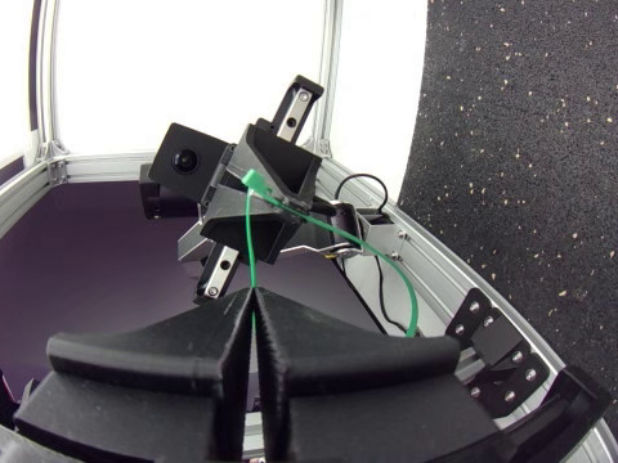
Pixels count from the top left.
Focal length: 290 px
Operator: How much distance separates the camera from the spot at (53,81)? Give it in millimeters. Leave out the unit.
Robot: 455
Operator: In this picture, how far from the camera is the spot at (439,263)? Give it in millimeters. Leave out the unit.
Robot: 390
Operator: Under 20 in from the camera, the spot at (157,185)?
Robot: yes
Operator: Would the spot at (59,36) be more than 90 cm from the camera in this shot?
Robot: no
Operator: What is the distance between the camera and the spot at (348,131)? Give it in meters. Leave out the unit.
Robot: 0.678
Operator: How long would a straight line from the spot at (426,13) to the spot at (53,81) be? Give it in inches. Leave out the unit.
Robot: 33.8
